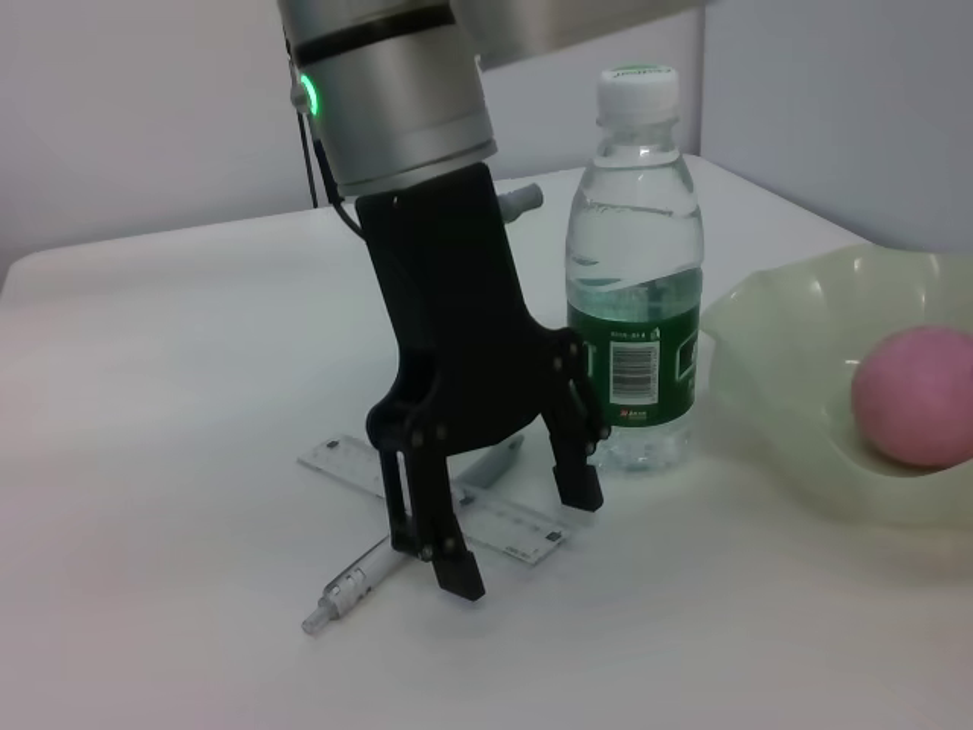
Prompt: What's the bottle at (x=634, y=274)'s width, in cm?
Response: ~5.7 cm

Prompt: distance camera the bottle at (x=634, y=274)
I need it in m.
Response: ~0.381 m

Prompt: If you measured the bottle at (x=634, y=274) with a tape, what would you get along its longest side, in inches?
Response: ~6.9 in

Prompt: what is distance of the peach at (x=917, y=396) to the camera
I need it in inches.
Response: ~15.5 in

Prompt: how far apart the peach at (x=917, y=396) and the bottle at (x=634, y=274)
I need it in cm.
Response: ~13.1 cm

